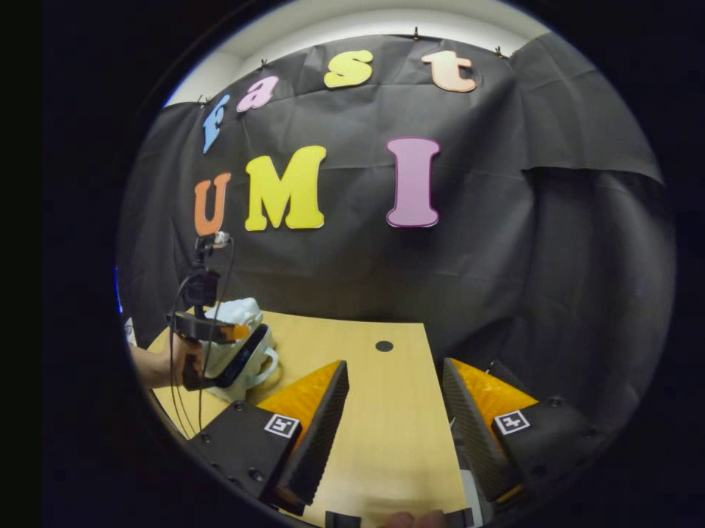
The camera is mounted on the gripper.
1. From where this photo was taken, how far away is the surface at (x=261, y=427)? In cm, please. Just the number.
6.2
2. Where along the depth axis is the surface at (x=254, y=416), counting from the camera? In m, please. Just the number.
0.068
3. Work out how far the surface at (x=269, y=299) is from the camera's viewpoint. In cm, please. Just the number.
88.6
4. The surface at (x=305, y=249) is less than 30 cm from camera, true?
no
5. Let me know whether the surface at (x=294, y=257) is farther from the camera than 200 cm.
no
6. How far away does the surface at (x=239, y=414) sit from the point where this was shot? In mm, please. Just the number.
68
